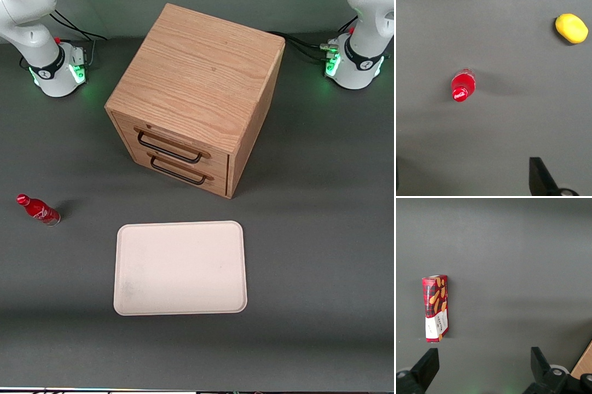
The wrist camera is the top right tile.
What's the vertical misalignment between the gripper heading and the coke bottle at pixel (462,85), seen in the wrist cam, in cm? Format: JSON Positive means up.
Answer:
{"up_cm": 1.4}
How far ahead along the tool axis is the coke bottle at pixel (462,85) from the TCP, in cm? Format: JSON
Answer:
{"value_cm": 30.8}
